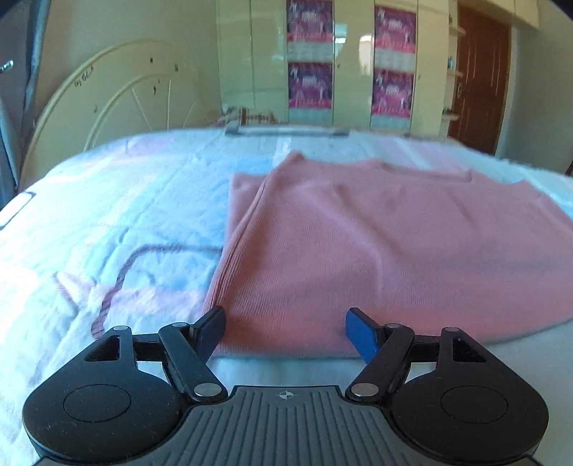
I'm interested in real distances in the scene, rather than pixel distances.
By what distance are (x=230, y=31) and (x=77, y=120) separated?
171.4 cm

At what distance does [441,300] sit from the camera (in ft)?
0.486

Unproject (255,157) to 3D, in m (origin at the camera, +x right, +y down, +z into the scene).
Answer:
(-0.042, -0.124, 0.348)

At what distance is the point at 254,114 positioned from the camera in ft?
4.677

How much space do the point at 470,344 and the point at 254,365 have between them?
10.3 centimetres

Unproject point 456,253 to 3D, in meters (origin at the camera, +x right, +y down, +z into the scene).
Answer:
(0.129, 0.003, 0.176)

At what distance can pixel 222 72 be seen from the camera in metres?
1.838

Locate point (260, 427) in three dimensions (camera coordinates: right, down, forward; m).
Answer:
(-0.006, 0.038, 0.049)

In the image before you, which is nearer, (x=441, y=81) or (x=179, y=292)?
(x=179, y=292)

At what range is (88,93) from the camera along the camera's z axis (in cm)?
58.8

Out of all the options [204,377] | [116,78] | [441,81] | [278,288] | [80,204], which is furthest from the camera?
[441,81]

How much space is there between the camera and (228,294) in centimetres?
15.0

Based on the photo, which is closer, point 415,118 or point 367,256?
point 367,256

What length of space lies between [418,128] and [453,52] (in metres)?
1.086

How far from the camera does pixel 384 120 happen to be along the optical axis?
81.59 inches

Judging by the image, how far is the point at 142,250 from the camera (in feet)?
0.631

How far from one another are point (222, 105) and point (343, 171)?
2158 mm

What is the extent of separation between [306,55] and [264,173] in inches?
82.32

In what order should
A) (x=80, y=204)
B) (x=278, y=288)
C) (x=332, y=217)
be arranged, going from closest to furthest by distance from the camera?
(x=278, y=288), (x=332, y=217), (x=80, y=204)

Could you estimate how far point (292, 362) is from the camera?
134mm

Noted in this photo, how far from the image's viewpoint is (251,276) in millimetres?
162

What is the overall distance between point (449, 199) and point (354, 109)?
2.178 metres

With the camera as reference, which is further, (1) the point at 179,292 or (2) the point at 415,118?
(2) the point at 415,118
